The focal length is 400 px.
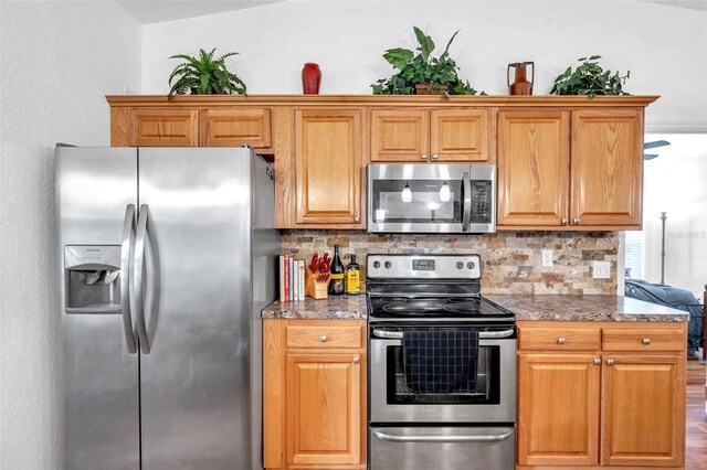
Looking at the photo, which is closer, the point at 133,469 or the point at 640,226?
the point at 133,469

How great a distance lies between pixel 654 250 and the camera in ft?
19.0

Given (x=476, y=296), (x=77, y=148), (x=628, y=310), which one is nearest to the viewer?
(x=77, y=148)

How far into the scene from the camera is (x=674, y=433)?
207 centimetres

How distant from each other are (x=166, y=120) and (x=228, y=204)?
3.15ft

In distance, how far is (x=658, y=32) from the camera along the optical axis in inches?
108

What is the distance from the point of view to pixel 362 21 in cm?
277

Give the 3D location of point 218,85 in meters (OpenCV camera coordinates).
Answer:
(-0.83, -0.92, 2.44)

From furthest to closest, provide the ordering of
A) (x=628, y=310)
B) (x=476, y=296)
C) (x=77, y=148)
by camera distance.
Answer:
(x=476, y=296)
(x=628, y=310)
(x=77, y=148)

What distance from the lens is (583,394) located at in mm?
2072

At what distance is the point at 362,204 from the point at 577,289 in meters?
1.60

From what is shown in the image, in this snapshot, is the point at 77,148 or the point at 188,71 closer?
the point at 77,148

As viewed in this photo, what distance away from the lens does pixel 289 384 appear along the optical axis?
2.09m

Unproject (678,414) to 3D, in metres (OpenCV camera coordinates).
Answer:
(1.68, 0.93, 2.06)

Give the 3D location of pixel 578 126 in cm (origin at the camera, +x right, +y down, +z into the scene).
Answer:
(135, -65, 240)

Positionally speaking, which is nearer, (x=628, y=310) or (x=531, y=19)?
(x=628, y=310)

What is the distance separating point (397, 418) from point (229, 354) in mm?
911

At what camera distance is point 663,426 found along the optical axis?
207 cm

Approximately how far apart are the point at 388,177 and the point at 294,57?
3.83ft

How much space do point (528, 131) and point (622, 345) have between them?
4.24 feet

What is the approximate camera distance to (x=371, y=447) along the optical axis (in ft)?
6.76

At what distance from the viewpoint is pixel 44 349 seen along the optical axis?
1.88 m

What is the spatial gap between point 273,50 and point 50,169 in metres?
1.58
